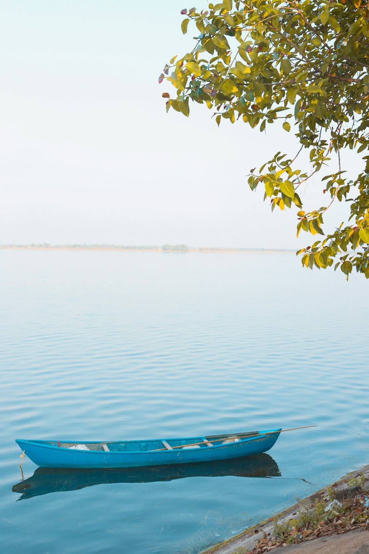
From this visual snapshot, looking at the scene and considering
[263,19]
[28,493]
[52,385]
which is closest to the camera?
[263,19]

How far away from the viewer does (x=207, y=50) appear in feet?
22.0

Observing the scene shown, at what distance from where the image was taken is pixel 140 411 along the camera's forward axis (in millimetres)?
18781

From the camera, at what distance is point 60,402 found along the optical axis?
19.7 m

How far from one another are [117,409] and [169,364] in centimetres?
705

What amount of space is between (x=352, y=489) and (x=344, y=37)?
8373mm

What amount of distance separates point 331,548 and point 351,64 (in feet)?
24.5

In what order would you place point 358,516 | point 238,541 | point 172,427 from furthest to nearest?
point 172,427 > point 238,541 > point 358,516

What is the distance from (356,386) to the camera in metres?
22.2

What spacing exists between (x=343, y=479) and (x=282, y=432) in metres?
4.93

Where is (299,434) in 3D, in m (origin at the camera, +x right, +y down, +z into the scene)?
(4.01, 5.47, 17.09)

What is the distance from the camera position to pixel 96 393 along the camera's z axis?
20.9 m

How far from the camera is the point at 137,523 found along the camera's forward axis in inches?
458

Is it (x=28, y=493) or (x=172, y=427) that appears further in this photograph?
(x=172, y=427)

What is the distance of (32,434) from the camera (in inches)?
646

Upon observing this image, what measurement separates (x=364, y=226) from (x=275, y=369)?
1929 cm

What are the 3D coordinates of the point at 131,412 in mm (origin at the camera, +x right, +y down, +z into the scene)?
(-1994, 5129, 18656)

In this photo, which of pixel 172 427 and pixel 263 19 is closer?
pixel 263 19

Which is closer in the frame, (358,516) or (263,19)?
(263,19)

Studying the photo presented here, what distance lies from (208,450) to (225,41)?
11400 millimetres

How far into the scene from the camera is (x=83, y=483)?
45.1ft

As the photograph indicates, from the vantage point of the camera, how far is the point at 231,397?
67.2ft

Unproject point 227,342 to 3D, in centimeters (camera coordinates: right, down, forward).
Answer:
(281, 421, 3183)
